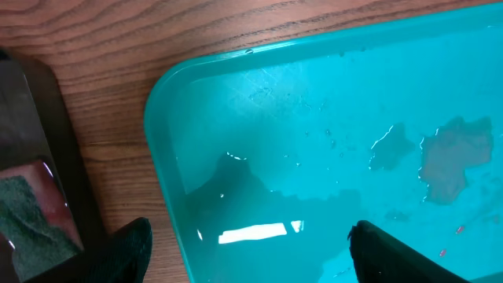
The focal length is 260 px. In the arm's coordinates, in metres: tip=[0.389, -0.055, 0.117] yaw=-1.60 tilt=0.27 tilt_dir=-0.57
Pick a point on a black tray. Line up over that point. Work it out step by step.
Black tray: pixel (67, 157)
Where the gripper would land: (230, 150)
Gap right in the image ≈ -0.115 m
Gap up in the image ≈ 0.003 m
Image right, in the arm's axes = (cos(yaw), sin(yaw)) = (cos(-1.60), sin(-1.60)) = (-0.029, -1.000)
Image up, in the arm's axes = (-sin(yaw), cos(yaw)) = (1.000, -0.029)
Move = gap right × image right + gap up × image up = -0.115 × (-0.029, -1.000) + 0.003 × (1.000, -0.029) = (0.006, 0.115) m
Target = tip + move = (0.389, -0.055) + (0.006, 0.115) = (0.395, 0.060) m
Length of the move = √(0.006² + 0.115²) = 0.115 m
Lined up to begin with (within 0.02 m)? 0.115 ≥ 0.02, so no
